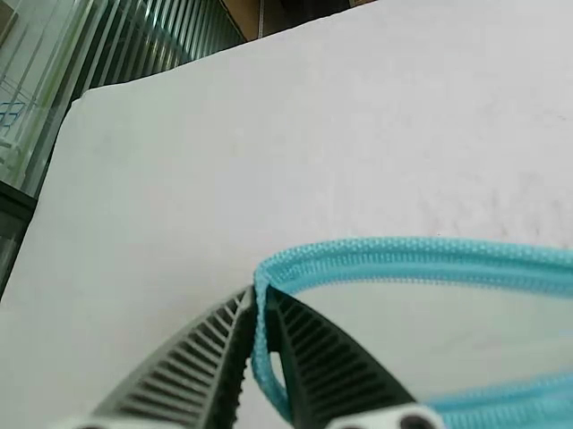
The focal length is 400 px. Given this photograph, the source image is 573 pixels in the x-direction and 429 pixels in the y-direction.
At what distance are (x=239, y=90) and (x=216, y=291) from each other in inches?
7.07

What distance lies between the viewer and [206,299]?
30.5 cm

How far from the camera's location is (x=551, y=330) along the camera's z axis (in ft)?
0.728

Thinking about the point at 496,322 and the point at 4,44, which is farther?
the point at 4,44

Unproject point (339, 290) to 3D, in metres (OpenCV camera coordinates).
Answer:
(0.034, 0.049, 0.259)

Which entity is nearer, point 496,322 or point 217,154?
point 496,322

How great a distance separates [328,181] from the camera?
30.3 cm

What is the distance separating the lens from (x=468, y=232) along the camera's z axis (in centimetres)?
25.6

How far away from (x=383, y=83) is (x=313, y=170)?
0.087 m

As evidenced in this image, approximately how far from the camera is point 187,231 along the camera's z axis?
1.091ft

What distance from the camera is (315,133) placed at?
0.321 metres

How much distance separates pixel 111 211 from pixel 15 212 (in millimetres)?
122

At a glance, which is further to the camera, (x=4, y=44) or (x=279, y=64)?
(x=4, y=44)

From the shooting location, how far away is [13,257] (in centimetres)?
41.0

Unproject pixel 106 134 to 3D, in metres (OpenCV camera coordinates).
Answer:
(-0.179, -0.080, 0.404)

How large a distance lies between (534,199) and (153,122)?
32.2cm

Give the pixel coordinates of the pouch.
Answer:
[421, 256]

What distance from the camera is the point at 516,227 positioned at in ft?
0.812
